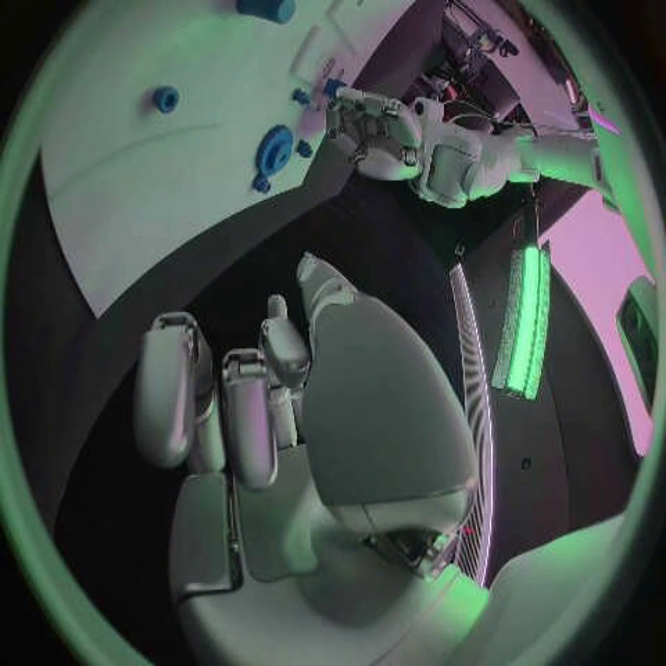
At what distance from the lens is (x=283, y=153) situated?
200mm

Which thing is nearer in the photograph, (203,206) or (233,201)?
(203,206)

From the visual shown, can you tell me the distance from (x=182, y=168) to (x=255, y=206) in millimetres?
182

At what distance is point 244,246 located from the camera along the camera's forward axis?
0.343m

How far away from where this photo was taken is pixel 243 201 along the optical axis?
0.759 ft

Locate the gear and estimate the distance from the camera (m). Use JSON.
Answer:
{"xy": [274, 146], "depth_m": 0.183}

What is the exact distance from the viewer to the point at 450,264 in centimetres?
238.0

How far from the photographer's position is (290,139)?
19.5 centimetres

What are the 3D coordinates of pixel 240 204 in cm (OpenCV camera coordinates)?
(-12.6, -14.9, 23.0)

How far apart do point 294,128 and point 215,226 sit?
0.160m

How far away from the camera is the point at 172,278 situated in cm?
19.0

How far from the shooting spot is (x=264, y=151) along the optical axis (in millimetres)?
179

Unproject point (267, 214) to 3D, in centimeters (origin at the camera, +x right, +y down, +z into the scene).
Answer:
(-12.4, -19.4, 34.1)

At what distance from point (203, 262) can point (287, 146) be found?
18.4cm

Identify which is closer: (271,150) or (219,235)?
(271,150)

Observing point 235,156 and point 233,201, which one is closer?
point 235,156

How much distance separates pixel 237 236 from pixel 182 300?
0.130m

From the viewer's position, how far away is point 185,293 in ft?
0.780
